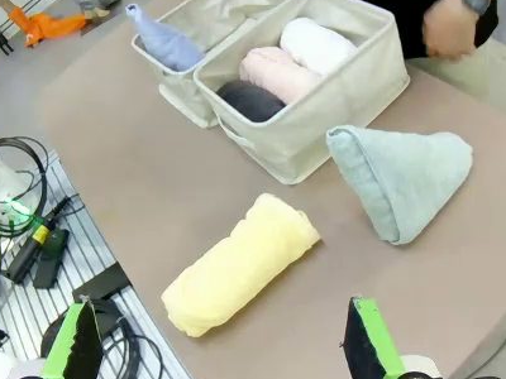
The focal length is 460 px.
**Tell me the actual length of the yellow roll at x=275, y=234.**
Looks like 219 millimetres.

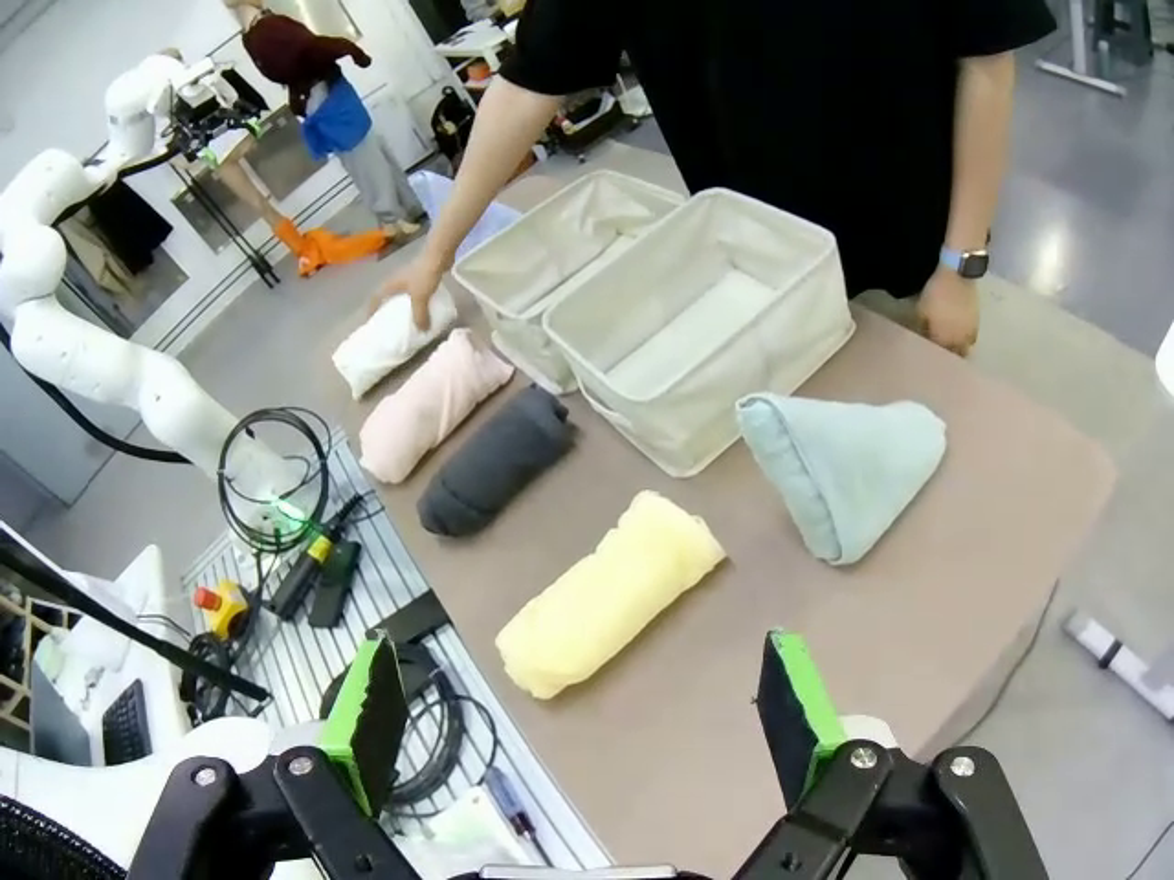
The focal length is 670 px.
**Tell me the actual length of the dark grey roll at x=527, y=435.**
Looks like 215 millimetres.

